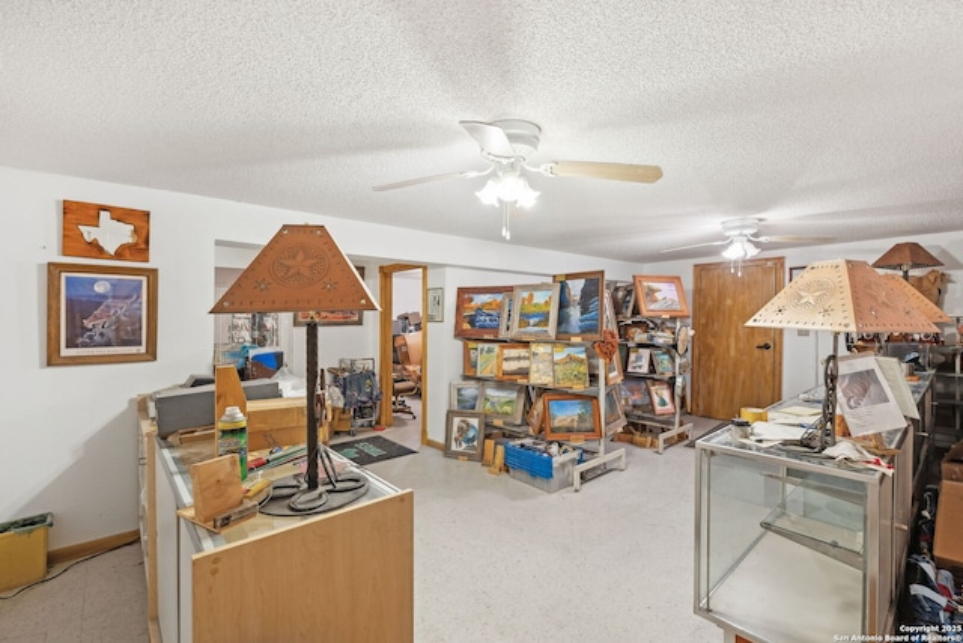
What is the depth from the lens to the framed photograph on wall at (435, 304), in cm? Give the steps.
Edges: (435, 287), (435, 322)
Real span parallel to the image plane: about 38.4 cm
Apparent span = 322 - 287 = 35 px
Focal length: about 440 px
Depth = focal length * real span / apparent span = 440 * 38.4 / 35 = 482.7 cm
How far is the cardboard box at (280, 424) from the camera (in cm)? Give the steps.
Edges: (248, 424), (306, 424)
Real span parallel to the image plane: about 23.4 cm
Apparent span = 306 - 248 = 58 px
Depth = focal length * real span / apparent span = 440 * 23.4 / 58 = 177.5 cm
